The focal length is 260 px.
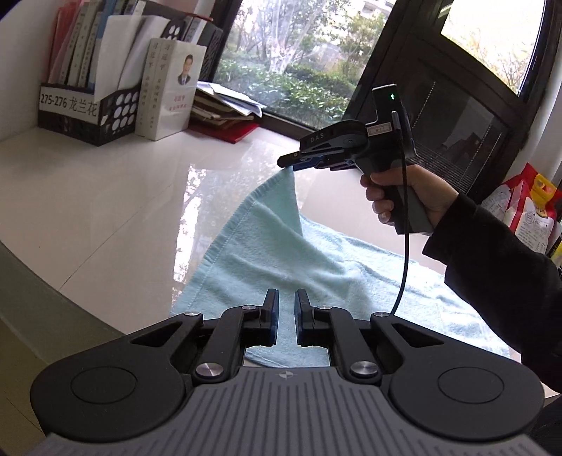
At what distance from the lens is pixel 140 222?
0.303m

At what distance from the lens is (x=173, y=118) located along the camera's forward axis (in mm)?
544

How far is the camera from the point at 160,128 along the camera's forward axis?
51.0 cm

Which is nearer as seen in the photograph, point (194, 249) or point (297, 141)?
point (194, 249)

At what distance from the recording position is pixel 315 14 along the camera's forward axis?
2.315 feet

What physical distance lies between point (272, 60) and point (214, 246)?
812 millimetres

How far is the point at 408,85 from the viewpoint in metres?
0.766

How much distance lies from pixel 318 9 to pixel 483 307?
3.282 ft

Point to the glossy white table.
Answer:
[105, 197]

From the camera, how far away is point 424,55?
0.686 metres

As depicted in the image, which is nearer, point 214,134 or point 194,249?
point 194,249

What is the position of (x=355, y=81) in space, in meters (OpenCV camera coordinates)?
(0.238, -0.542, 0.828)

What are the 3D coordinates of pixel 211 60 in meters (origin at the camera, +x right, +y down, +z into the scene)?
(-0.262, -0.573, 0.722)

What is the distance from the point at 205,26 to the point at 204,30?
0.014 m

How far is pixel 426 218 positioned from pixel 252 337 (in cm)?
24.8

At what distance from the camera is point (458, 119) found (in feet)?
2.619

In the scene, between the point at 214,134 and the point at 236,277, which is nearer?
the point at 236,277

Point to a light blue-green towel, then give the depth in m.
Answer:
(281, 260), 0.343 m

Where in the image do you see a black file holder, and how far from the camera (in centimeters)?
[87, 115], 37.2 centimeters

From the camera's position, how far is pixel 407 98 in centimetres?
79.5
